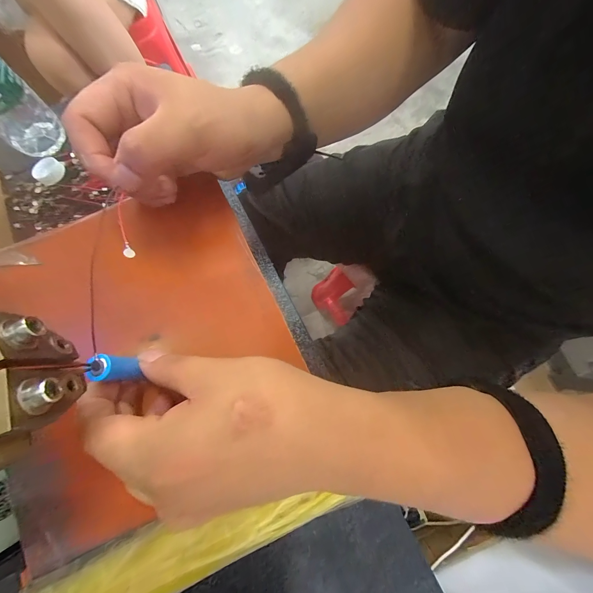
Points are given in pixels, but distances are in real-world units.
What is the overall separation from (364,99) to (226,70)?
4.151ft

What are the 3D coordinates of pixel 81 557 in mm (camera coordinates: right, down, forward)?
(-127, 155, 164)

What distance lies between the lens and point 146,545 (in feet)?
0.539

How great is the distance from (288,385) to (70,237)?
20.2cm

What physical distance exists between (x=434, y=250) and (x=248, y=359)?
35.9 cm

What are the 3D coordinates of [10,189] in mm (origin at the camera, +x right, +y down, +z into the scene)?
(-348, -130, 337)

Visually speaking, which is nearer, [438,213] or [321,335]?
[438,213]

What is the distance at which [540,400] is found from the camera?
22.8 cm

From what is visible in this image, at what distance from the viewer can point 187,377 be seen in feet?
0.486

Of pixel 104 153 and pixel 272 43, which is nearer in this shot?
pixel 104 153

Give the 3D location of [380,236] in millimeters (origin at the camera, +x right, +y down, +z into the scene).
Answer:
(155, -111, 512)

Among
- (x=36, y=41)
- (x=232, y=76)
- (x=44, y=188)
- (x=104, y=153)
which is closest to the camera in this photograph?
(x=104, y=153)

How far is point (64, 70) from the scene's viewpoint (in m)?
0.600

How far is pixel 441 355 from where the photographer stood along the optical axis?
39.2 centimetres

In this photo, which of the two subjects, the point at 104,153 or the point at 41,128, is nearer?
the point at 104,153

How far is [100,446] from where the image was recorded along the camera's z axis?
0.121m

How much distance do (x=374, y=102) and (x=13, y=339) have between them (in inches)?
12.23

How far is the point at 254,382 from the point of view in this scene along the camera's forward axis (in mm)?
140

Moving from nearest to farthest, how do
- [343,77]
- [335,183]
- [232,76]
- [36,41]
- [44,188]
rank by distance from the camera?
[343,77]
[44,188]
[335,183]
[36,41]
[232,76]

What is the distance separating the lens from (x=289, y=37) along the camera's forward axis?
4.135 ft

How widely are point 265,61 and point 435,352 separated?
144.7cm

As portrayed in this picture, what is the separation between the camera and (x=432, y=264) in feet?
1.354

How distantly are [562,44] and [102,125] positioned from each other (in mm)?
398
